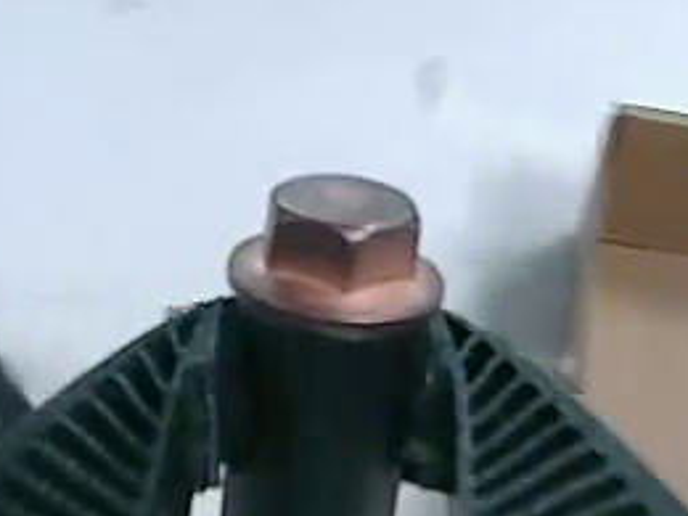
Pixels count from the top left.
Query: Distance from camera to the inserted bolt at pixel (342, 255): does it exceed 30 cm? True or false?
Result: False.
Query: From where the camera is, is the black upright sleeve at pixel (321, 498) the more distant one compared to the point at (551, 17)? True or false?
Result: False.
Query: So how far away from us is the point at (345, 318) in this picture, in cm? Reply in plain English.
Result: The camera is separated from the point at (345, 318) by 11.5 cm.
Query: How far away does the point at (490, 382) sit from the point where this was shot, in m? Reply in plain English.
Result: In camera coordinates, the point at (490, 382) has a depth of 0.118 m.
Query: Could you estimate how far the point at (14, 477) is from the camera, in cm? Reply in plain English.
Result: The point at (14, 477) lies at roughly 10.1 cm from the camera.
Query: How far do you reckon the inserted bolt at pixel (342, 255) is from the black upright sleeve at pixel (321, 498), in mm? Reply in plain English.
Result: Straight-line distance, the inserted bolt at pixel (342, 255) to the black upright sleeve at pixel (321, 498): 27 mm.
